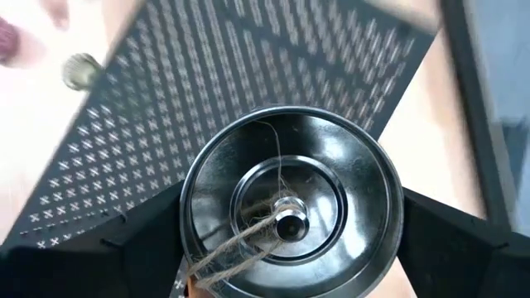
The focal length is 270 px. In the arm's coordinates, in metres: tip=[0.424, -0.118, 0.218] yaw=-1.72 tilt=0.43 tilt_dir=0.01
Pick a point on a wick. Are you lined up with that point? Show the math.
Wick: pixel (257, 226)
Spot straight below the gripper: (289, 194)
Gap right in the picture ≈ -0.011 m
Gap up in the picture ≈ -0.008 m
Picture right, in the arm's axes = (cos(yaw), sin(yaw)) = (cos(-1.72), sin(-1.72)) = (-0.149, -0.989)
Picture up, in the arm's axes = (-sin(yaw), cos(yaw)) = (0.989, -0.149)
Move = gap right × picture right + gap up × picture up = -0.011 × (-0.149, -0.989) + (-0.008) × (0.989, -0.149) = (-0.006, 0.012) m
Goal = tip + move = (0.424, -0.118) + (-0.006, 0.012) = (0.418, -0.106) m
Distance to move = √((-0.006)² + 0.012²) = 0.013 m
Lined up (within 0.02 m)? 0.013 < 0.02, so yes
